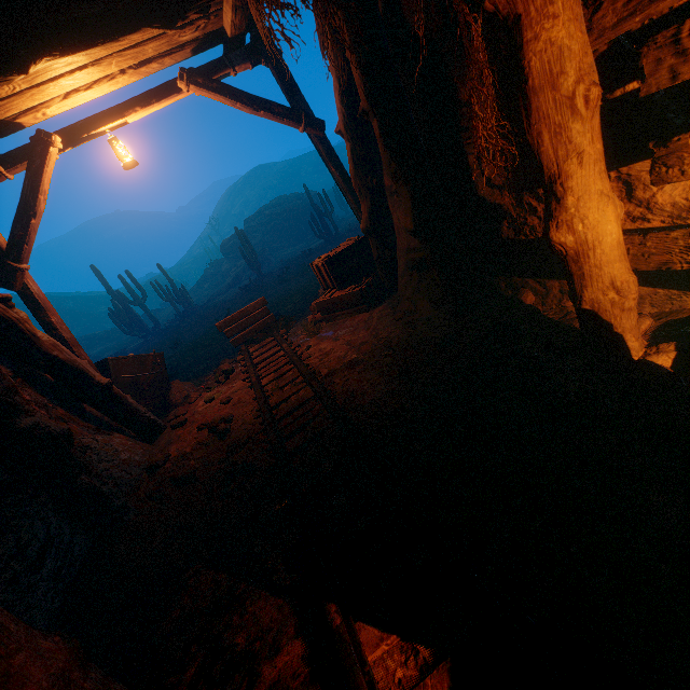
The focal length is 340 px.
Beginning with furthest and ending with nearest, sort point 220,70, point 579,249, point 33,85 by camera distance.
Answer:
point 220,70
point 33,85
point 579,249

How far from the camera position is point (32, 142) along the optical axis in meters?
4.51

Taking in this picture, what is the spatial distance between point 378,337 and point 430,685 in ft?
12.4

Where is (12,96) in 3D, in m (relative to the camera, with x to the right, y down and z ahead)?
(-3.81, -2.84, 3.95)

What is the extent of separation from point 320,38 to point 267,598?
4.37m

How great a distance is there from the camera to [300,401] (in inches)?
172

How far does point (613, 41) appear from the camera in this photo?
6.94 feet

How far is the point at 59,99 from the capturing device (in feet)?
14.5

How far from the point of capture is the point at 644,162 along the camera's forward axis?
7.78 ft

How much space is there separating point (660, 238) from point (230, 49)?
587 centimetres

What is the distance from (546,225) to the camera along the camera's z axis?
2.31 meters

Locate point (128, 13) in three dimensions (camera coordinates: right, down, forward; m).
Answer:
(-1.81, -2.77, 2.88)

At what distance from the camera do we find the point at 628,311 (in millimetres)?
2365

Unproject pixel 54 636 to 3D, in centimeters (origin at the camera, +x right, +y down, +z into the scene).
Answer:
(-158, 159, 188)

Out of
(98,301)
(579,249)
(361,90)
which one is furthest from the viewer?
(98,301)

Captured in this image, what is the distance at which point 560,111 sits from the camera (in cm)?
193

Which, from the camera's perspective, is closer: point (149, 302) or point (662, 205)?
point (662, 205)

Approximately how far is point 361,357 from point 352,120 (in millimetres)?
3002

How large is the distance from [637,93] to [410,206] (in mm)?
2029

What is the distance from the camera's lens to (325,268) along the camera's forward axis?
613 centimetres

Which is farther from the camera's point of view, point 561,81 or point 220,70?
point 220,70

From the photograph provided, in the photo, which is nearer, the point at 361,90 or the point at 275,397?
the point at 361,90

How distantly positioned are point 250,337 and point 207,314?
13469 millimetres
